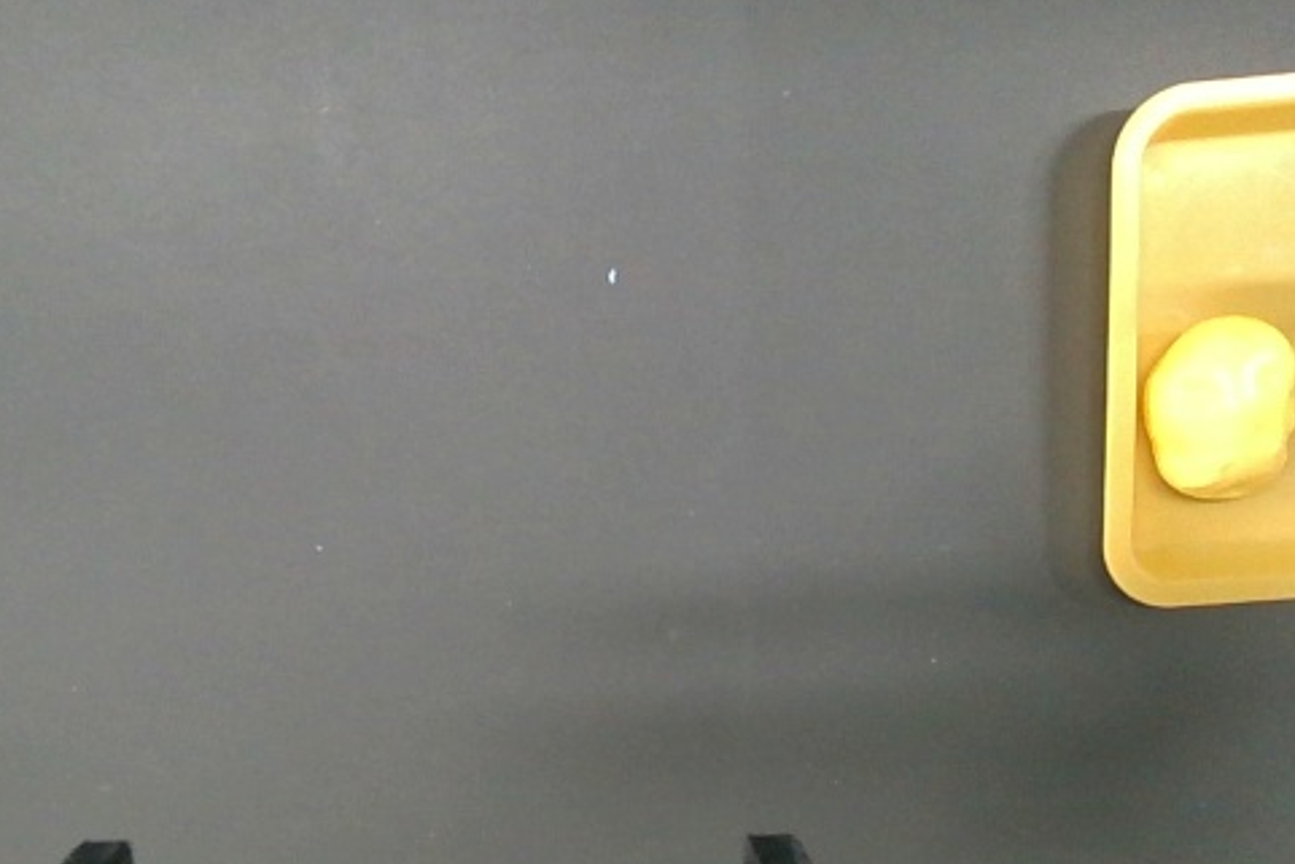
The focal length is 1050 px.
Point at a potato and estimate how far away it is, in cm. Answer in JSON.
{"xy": [1223, 407], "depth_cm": 50.9}
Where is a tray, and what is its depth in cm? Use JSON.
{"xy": [1229, 561], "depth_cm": 55.9}
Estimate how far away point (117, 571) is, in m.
0.589
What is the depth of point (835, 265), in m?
0.546
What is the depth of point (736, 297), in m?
0.551
